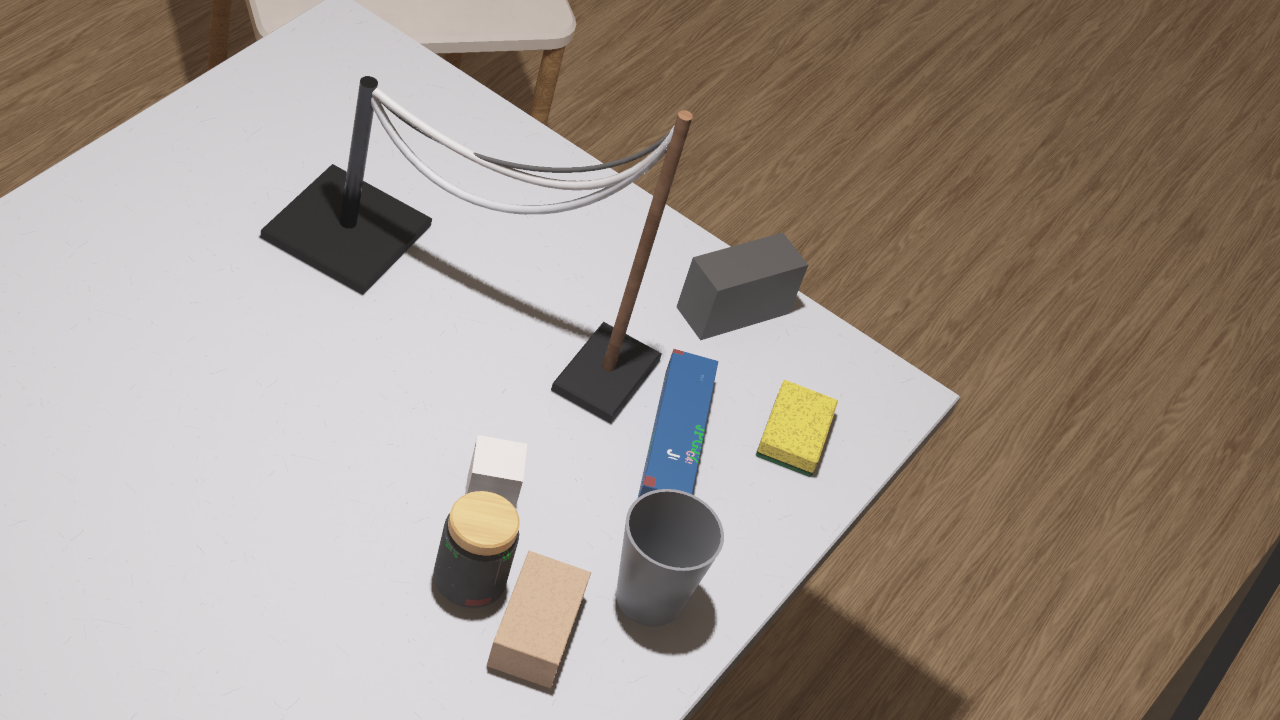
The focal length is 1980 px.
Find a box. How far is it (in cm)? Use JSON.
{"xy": [679, 423], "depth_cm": 192.4}
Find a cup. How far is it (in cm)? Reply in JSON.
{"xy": [669, 542], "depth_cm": 181.4}
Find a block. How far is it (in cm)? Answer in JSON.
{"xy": [741, 285], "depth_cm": 201.7}
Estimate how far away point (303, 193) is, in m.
2.05
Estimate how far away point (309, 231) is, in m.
2.02
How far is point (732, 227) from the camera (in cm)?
320.3
